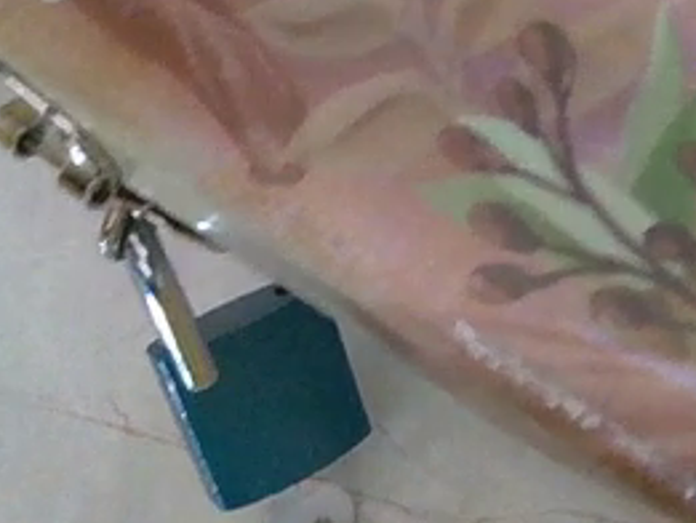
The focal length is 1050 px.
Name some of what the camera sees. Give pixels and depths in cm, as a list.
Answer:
- pink flower-patterned tin [678, 68]: 6.8 cm
- small blue padlock [257, 401]: 13.8 cm

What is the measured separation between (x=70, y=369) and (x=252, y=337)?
55 mm

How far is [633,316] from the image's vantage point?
0.208 ft

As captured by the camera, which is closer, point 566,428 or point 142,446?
point 566,428

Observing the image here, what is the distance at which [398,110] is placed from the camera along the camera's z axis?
0.246 ft

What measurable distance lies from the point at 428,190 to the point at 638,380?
20 mm

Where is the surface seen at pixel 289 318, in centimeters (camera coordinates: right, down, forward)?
(-0.8, 0.8, 14.0)

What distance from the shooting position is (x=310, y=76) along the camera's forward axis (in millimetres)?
78

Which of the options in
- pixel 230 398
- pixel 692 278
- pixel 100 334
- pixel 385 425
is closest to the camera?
pixel 692 278

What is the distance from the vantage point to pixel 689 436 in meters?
0.059

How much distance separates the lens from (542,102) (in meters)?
0.071

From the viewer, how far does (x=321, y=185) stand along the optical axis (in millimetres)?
75

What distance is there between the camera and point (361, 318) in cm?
7.3

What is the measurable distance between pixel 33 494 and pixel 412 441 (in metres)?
0.066

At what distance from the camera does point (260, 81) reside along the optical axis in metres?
0.080

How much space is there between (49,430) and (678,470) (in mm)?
138

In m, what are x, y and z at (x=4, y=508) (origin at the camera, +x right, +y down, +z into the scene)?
(-0.058, 0.042, 0.175)
